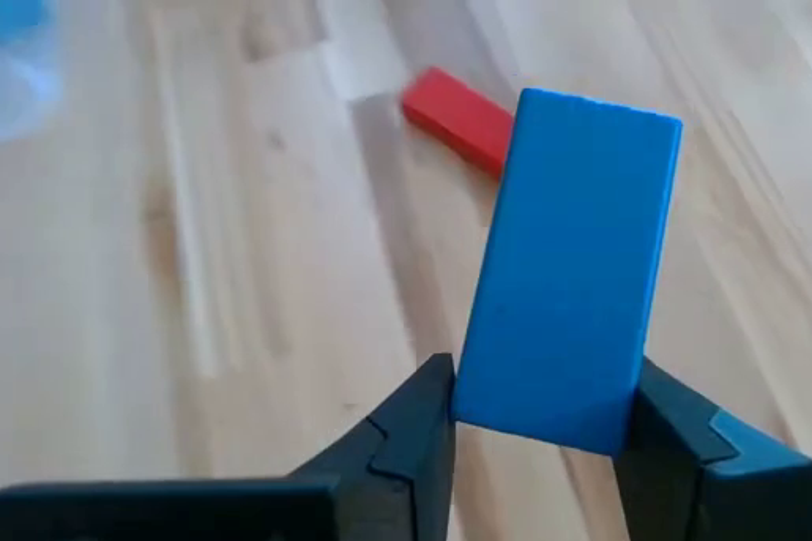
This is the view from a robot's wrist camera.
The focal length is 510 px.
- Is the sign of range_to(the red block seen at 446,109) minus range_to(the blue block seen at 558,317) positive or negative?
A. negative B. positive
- B
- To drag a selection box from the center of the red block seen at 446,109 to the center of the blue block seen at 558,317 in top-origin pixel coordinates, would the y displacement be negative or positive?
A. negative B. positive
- B
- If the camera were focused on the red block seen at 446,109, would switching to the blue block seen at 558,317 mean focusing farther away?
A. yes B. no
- B
